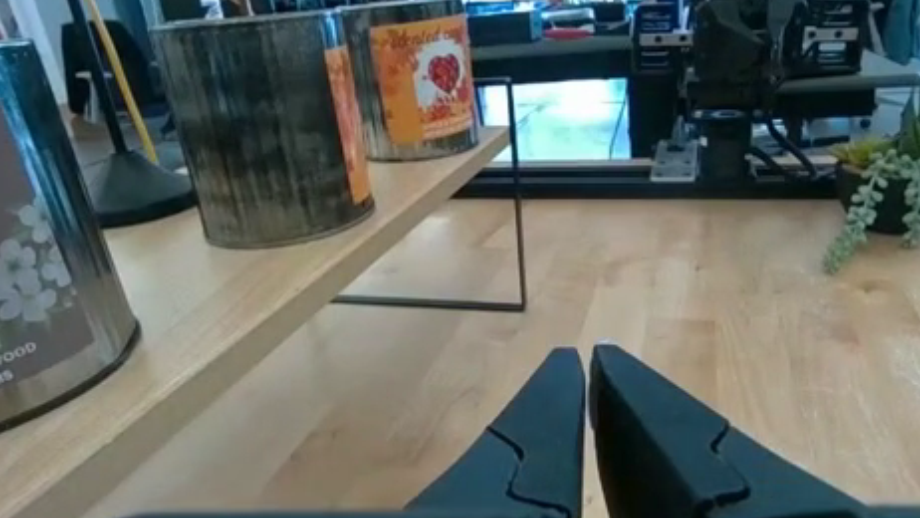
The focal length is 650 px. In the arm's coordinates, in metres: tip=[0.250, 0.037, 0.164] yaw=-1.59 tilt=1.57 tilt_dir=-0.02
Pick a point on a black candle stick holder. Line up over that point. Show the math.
Black candle stick holder: at (140, 192)
Where the gripper would land: below the image
Offset right in the image ≈ -0.201 m
Offset up in the image ≈ 0.215 m
Image right, in the arm's axes = (cos(yaw), sin(yaw)) = (cos(-1.59), sin(-1.59)) = (-0.019, -1.000)
Image up, in the arm's axes = (-sin(yaw), cos(yaw)) = (1.000, -0.019)
Move = offset right × image right + offset up × image up = -0.201 × (-0.019, -1.000) + 0.215 × (1.000, -0.019) = (0.219, 0.197) m
Goal = tip + move = (0.250, 0.037) + (0.219, 0.197) = (0.469, 0.234) m
Length of the move = √(0.219² + 0.197²) = 0.295 m
Lined up to begin with (within 0.02 m)? 0.295 ≥ 0.02, so no
